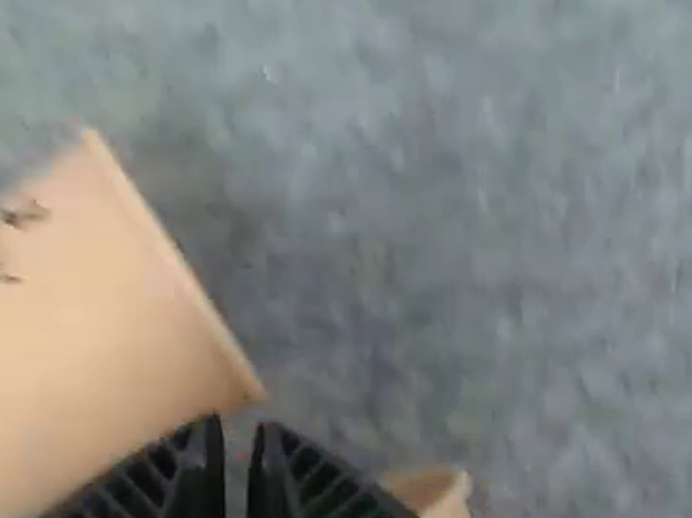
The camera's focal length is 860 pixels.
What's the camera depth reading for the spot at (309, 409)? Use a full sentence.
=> The camera is separated from the spot at (309, 409) by 0.223 m.
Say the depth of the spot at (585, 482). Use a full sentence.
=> The scene depth at the spot at (585, 482) is 0.226 m.
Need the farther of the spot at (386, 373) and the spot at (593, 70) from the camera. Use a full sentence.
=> Between the spot at (593, 70) and the spot at (386, 373), the one that lies farther from the camera is the spot at (593, 70).
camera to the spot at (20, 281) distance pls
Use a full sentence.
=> Looking through the camera, the spot at (20, 281) is about 0.158 m away.
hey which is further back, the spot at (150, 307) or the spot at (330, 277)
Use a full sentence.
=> Of the spot at (150, 307) and the spot at (330, 277), the more distant from the viewpoint is the spot at (330, 277).
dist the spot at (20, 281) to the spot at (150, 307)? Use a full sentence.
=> The straight-line distance between the spot at (20, 281) and the spot at (150, 307) is 0.025 m.
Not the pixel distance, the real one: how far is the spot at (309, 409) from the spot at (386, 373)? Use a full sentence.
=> The real-world distance between the spot at (309, 409) and the spot at (386, 373) is approximately 0.023 m.
